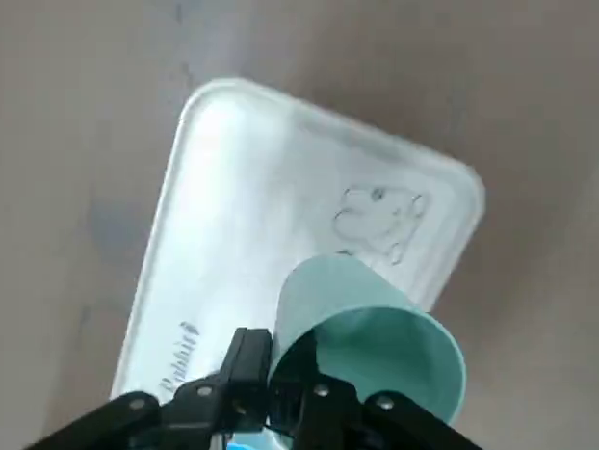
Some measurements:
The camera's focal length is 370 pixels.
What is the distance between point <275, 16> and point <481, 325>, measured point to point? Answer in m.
0.289
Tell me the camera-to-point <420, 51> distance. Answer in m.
0.245
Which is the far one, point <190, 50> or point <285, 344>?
point <190, 50>
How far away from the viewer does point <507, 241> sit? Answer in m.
0.294
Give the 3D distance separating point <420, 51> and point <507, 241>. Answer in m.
0.161
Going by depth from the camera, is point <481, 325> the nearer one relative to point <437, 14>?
nope
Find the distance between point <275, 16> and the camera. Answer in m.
0.233
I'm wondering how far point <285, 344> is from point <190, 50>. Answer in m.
0.199
